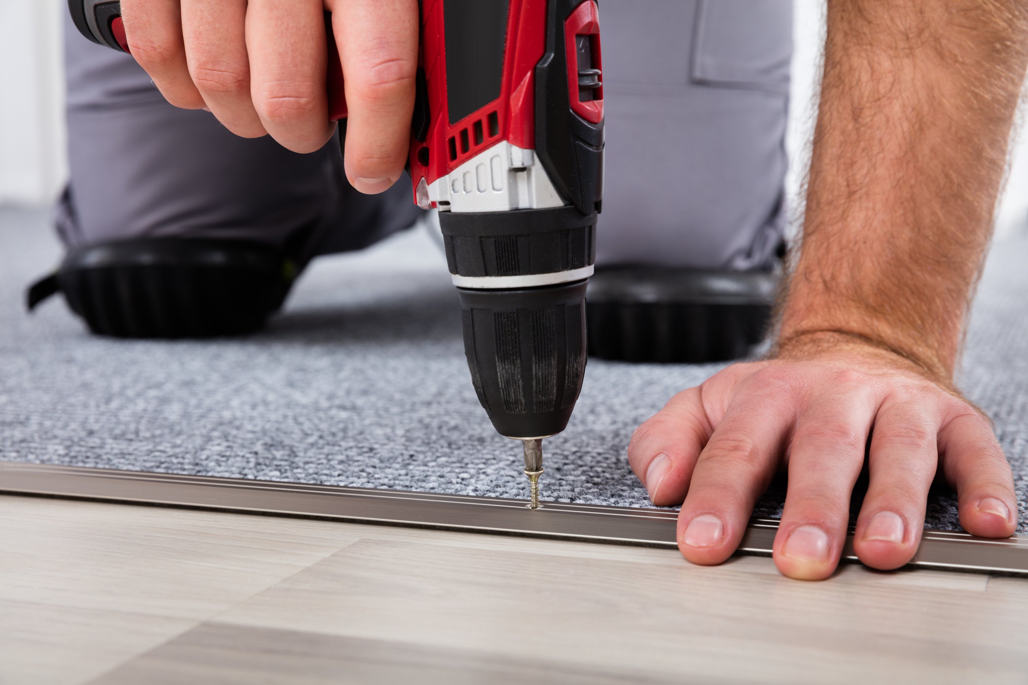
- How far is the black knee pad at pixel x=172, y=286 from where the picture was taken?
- about 743 millimetres
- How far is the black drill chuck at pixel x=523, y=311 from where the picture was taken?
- about 372 millimetres
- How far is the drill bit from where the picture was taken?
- about 397 millimetres
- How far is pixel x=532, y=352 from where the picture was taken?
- about 374 millimetres
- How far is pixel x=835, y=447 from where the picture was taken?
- about 394 millimetres
